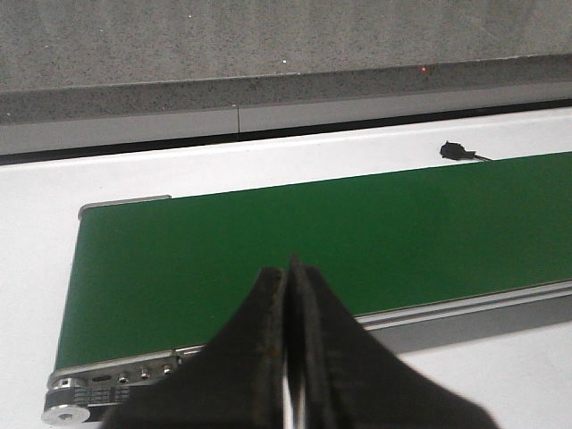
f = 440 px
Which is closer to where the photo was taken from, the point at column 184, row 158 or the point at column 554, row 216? The point at column 554, row 216
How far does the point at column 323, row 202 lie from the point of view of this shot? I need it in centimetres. 40.7 cm
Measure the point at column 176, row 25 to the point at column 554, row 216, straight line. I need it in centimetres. 51.7 cm
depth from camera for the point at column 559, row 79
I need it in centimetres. 62.3 cm
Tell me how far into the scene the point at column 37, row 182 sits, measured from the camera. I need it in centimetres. 51.2 cm
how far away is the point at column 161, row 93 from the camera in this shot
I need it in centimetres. 51.1 cm
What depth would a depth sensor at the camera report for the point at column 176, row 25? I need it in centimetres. 61.4 cm
